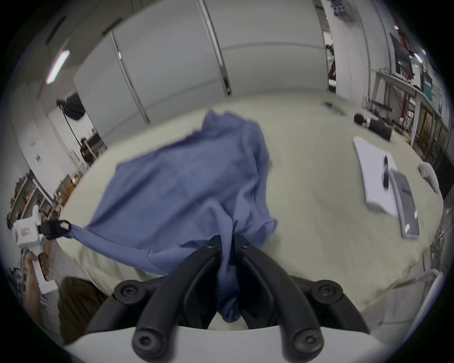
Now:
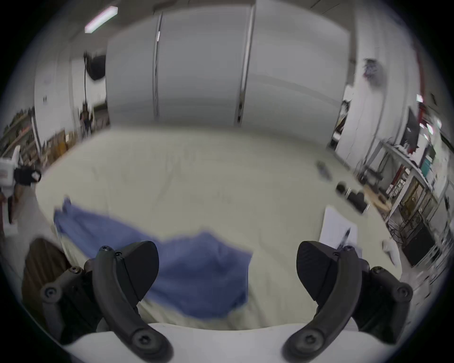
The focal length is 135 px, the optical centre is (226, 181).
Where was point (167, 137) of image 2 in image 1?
[161, 132]
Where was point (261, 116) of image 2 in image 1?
[250, 82]
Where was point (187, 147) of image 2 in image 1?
[184, 130]
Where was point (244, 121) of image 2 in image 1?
[234, 92]
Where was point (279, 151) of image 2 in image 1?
[281, 102]
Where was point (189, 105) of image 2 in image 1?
[175, 100]
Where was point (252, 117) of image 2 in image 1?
[242, 87]
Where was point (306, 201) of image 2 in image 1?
[330, 137]
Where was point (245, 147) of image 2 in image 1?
[244, 109]
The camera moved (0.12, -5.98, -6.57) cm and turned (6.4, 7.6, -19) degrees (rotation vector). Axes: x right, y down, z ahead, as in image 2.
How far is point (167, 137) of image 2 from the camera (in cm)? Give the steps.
Match in image 1: (161, 132)
Lens distortion: too large to triangulate
Depth by eye ≈ 69.7 cm
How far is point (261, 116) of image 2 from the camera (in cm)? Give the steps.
Match in image 1: (250, 82)
Lens distortion: too large to triangulate
Depth by eye ≈ 133.1 cm
